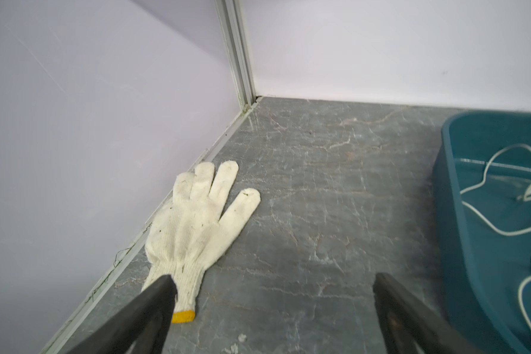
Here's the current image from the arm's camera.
- end effector tip to the white knit glove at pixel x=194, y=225 distance: 19.0 centimetres
